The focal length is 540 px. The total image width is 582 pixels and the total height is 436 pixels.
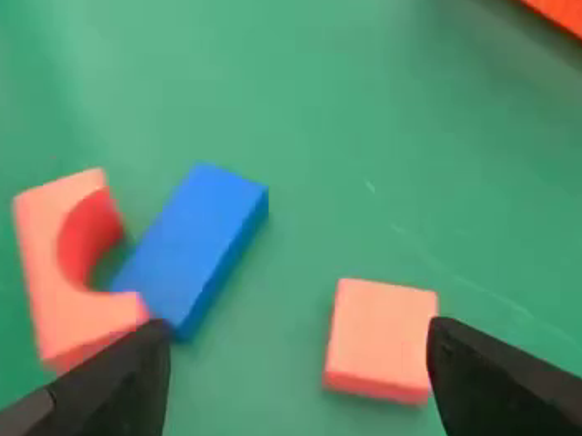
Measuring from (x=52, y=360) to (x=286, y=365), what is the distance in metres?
0.067

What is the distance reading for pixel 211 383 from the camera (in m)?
0.158

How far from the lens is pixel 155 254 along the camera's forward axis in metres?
0.166

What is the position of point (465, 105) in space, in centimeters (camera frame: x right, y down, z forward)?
(6.8, -4.4, 21.9)

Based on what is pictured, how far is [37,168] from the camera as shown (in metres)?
0.206

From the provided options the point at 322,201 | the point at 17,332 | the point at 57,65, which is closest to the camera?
the point at 17,332

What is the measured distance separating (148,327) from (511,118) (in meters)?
0.171

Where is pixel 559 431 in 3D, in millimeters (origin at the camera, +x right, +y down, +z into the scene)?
(33, 27, 67)

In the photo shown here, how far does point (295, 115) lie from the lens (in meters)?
0.218

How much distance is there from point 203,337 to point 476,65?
159mm

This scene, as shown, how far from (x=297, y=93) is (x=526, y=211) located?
98 mm

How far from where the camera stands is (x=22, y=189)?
200 mm

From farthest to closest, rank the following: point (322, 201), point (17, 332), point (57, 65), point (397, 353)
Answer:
point (57, 65) → point (322, 201) → point (17, 332) → point (397, 353)

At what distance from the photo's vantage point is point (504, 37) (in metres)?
0.240

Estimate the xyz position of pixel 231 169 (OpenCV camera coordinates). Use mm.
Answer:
(-23, -18, 203)

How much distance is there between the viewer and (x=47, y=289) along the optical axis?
14.2 centimetres

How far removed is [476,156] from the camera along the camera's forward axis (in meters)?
0.204

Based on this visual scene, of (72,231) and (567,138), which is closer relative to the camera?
(72,231)

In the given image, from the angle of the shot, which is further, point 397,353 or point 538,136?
point 538,136

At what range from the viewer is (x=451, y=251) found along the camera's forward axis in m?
0.182

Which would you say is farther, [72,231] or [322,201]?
[322,201]

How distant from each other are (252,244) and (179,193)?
0.031m
